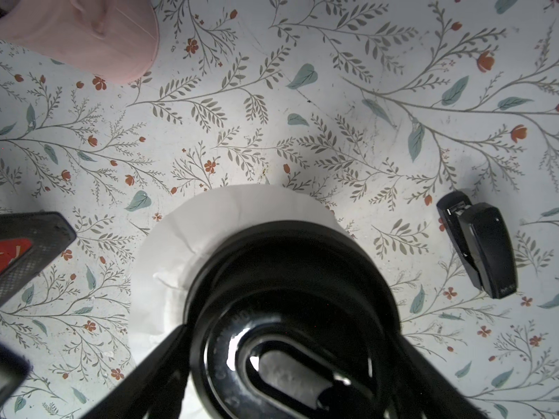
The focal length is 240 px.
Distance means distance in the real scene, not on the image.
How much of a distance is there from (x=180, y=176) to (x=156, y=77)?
10.1 cm

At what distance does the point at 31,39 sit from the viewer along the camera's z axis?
16.0 centimetres

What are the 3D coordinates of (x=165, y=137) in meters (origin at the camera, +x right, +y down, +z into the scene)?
(-0.128, -0.076, 0.266)

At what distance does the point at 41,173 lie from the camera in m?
0.289

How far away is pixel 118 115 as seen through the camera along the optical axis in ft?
0.874

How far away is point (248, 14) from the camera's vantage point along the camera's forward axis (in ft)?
0.768

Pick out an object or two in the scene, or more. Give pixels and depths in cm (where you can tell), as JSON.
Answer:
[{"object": "black lid", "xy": [289, 276]}, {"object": "pink holder", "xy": [82, 36], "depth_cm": 17.6}]

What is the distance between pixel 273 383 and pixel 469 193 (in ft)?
0.902

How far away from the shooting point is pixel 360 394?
0.257 ft

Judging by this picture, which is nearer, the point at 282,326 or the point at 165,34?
the point at 282,326

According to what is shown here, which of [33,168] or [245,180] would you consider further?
[33,168]

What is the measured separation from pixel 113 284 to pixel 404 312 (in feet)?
1.195

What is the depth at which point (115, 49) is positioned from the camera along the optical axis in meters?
0.204

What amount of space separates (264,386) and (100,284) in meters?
0.322

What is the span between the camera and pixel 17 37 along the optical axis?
0.155 meters

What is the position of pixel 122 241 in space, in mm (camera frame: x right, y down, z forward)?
(-192, 36, 296)

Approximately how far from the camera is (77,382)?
34.6 centimetres
